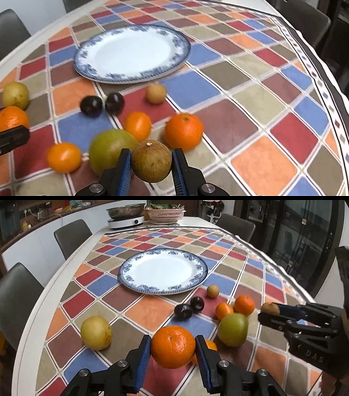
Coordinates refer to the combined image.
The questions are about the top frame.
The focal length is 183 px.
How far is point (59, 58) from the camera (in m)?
0.343
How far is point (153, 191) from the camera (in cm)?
15.8
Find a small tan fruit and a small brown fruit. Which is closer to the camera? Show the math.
Small tan fruit: pixel (156, 93), depth ≈ 22.3 cm
Small brown fruit: pixel (151, 160), depth ≈ 10.5 cm
Comparison: 10.5 < 22.3
Closer: small brown fruit
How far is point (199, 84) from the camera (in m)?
0.262
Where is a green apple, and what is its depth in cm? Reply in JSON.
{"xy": [112, 151], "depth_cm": 14.3}
